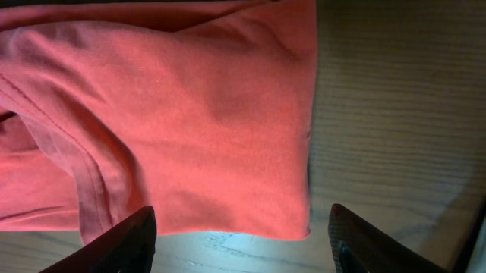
Approach-axis distance from fingertips to the stitched fabric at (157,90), please. Answer in a sentence.
=> Only counting the approach direction, the stitched fabric is forward of the fingertip plane by 85 mm.
Before approaching the stitched fabric, how far must I move horizontally and vertically to be lined up? Answer in a sentence.
=> Aiming the tool tip at the stitched fabric without moving forward requires 55 mm left and 31 mm up.
